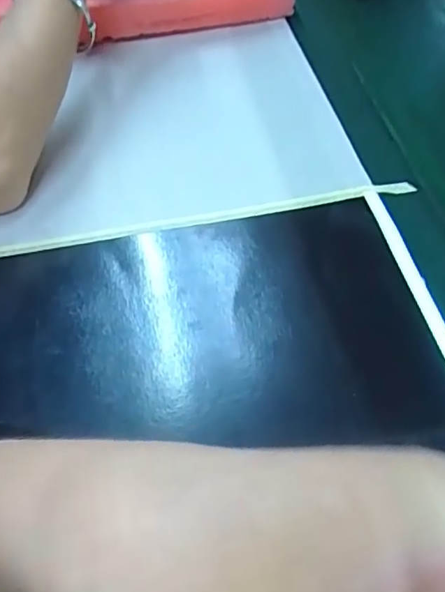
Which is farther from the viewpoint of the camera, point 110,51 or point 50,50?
point 110,51

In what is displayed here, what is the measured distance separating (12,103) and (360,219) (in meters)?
0.25

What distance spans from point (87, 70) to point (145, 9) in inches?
2.99

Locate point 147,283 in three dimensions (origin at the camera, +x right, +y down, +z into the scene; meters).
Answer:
(-0.049, -0.008, 0.367)

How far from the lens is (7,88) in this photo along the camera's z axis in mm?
378

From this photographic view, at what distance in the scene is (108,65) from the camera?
528 mm

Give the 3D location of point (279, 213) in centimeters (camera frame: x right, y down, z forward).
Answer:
(4.1, -5.9, 39.8)

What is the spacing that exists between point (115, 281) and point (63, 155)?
0.15 m

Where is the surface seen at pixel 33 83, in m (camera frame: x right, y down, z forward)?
(-0.125, -0.141, 0.382)

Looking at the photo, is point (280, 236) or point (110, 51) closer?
point (280, 236)

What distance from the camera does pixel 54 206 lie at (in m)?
0.43

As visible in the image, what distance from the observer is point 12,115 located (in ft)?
1.24

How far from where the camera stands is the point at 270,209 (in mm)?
400

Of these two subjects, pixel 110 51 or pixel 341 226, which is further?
pixel 110 51

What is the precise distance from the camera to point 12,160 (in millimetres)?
382

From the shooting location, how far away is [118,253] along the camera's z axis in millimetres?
380

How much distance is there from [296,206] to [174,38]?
0.26 meters

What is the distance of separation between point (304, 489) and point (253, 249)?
11.66 inches

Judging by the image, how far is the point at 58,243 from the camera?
386 mm

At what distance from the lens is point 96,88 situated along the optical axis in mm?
503

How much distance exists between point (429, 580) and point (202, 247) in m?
0.31
